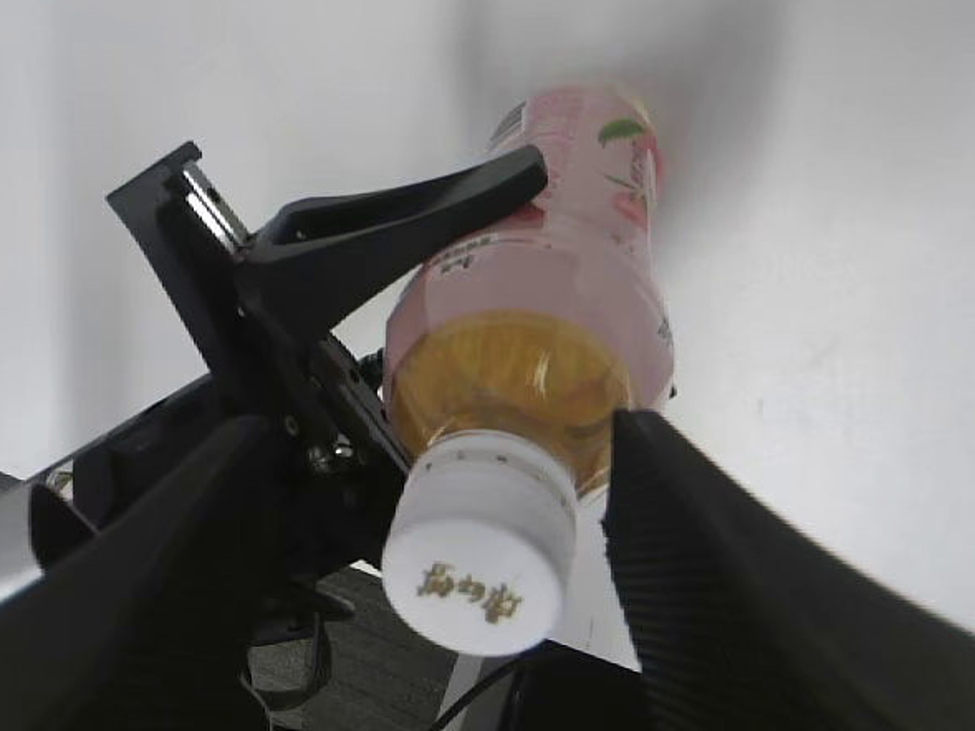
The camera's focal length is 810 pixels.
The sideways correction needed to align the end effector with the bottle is 1.5cm to the right.
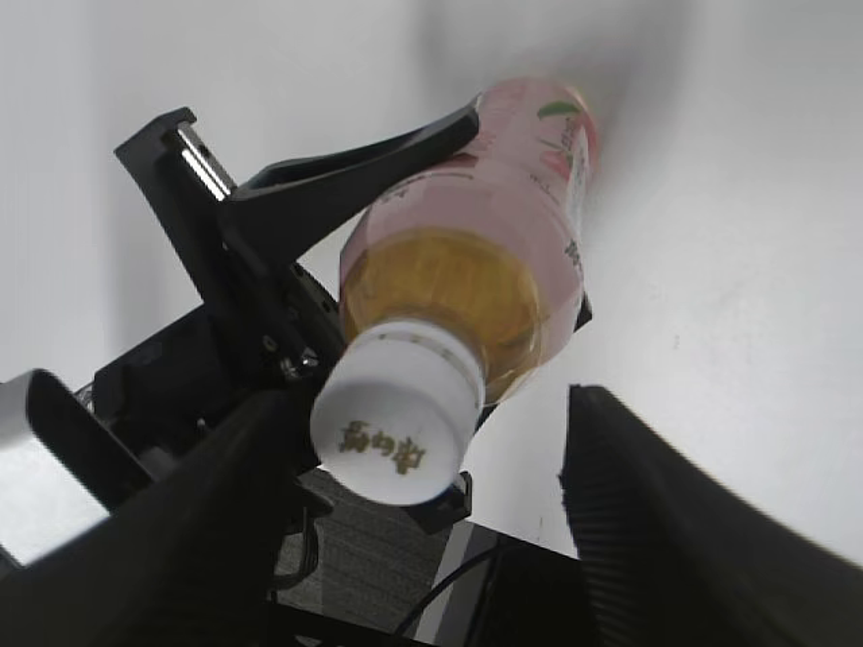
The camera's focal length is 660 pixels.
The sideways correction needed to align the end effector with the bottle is 0.7cm to the right.
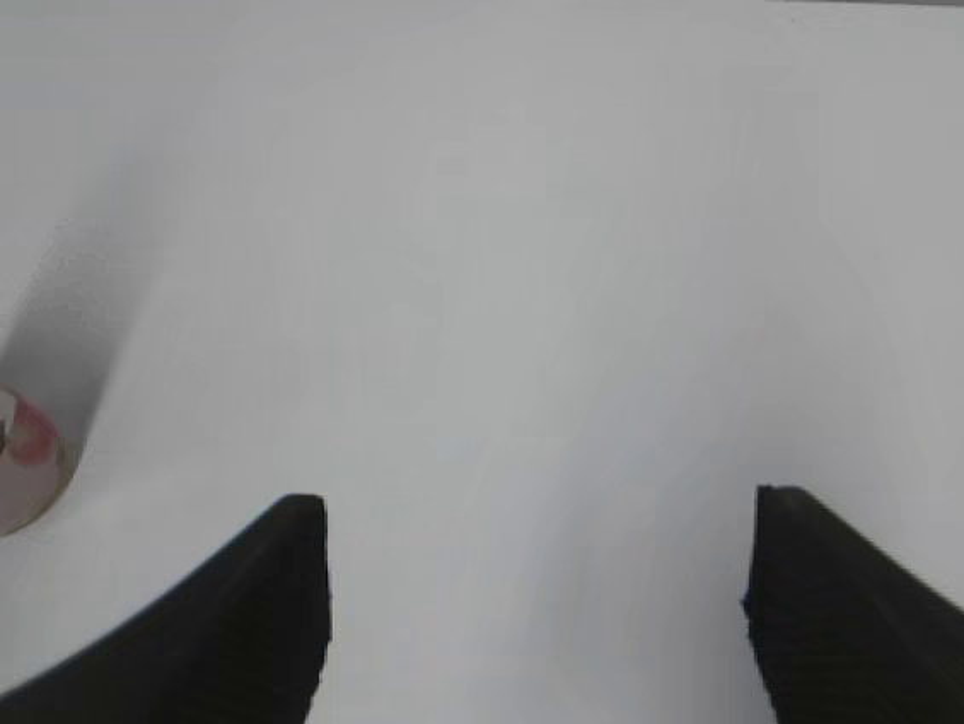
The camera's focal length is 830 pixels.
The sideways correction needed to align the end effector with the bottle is 21.4cm to the left.
